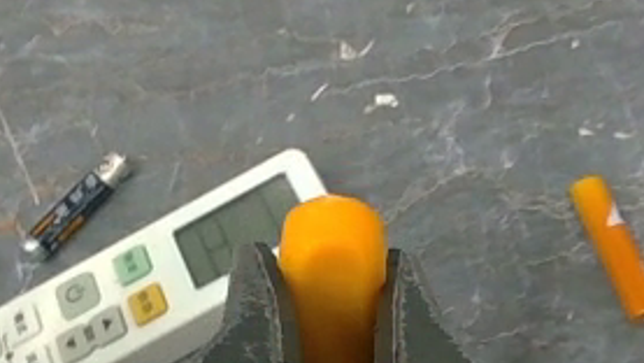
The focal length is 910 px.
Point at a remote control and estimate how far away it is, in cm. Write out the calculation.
Pixel: (131, 310)
Edges: (115, 245), (178, 360)
Size in the image = sqrt((178 - 115)^2 + (360 - 245)^2) = 131 px
Physical size: about 3.8 cm
Depth = focal length * physical size / size in the image = 910 * 3.8 / 131 = 26.4 cm
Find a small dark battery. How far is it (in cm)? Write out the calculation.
Pixel: (89, 194)
Edges: (29, 254), (124, 159)
Size in the image = sqrt((124 - 29)^2 + (254 - 159)^2) = 134 px
Physical size: about 4.2 cm
Depth = focal length * physical size / size in the image = 910 * 4.2 / 134 = 28.5 cm
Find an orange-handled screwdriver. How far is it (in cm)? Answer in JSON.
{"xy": [331, 252], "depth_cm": 12.3}
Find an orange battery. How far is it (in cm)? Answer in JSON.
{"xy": [610, 236], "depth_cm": 24.6}
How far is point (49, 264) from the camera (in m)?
0.292
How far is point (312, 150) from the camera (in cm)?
29.2
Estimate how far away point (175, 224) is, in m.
0.266
